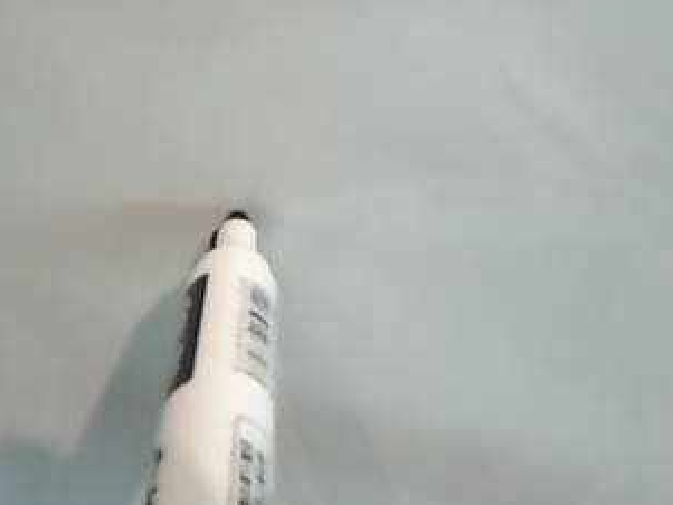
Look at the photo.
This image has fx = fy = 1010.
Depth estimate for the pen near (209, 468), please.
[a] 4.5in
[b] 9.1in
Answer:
[a]
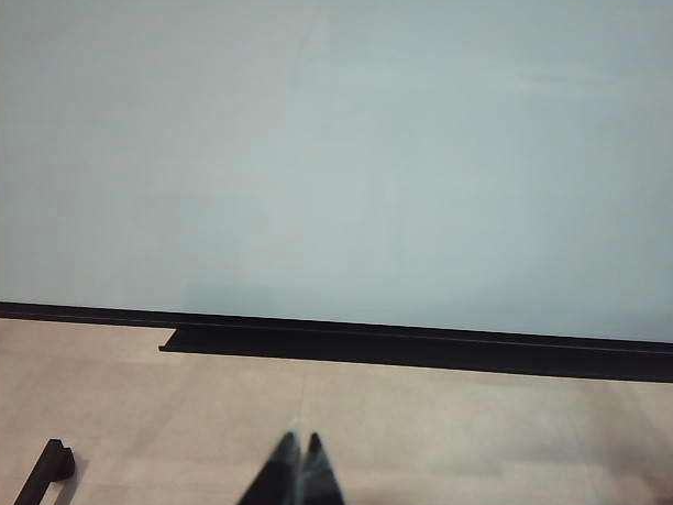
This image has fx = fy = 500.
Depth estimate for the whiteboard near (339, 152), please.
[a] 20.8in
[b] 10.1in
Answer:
[a]
